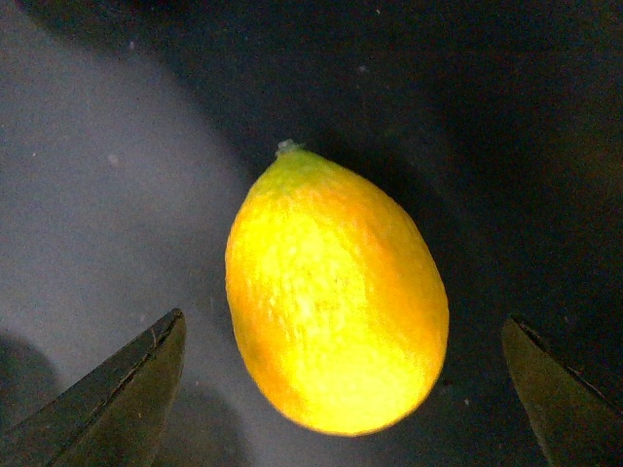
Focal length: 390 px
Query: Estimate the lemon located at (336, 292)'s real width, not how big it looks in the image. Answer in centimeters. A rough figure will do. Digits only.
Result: 7
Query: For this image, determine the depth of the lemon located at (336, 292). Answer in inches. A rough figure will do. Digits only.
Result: 4
